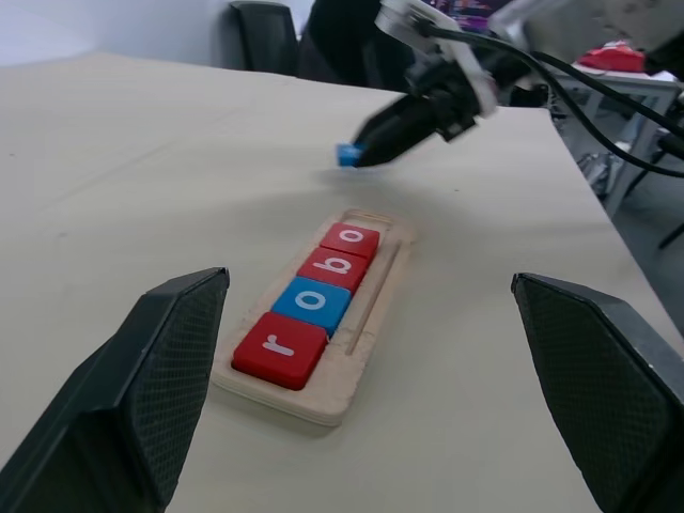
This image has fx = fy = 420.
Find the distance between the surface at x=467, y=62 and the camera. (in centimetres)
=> 28.3 cm.
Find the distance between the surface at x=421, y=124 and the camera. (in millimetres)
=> 317 mm from the camera.
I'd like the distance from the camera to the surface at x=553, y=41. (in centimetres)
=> The camera is 29.0 cm from the surface at x=553, y=41.
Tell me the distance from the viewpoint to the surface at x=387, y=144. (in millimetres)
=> About 334 mm from the camera.
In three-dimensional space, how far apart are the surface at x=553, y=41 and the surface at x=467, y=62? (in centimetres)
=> ~6.5 cm
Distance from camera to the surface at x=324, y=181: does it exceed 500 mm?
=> No.
